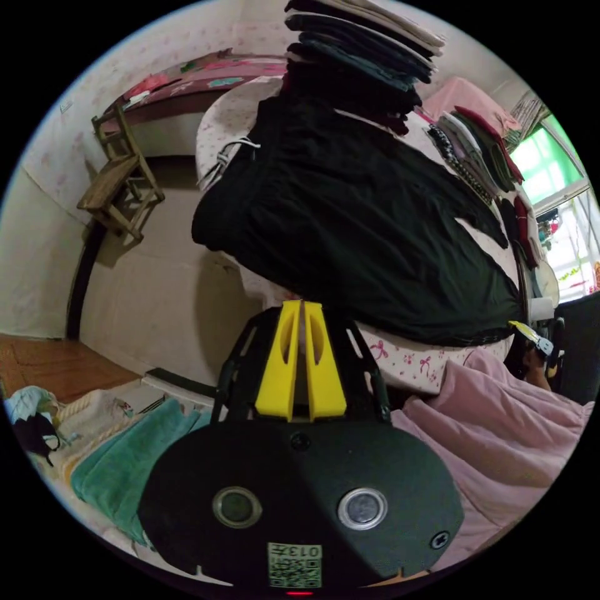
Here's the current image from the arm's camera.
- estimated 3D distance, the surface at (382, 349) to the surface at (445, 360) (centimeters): 16
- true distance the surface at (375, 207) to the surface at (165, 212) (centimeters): 145
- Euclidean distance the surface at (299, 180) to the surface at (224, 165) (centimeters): 13
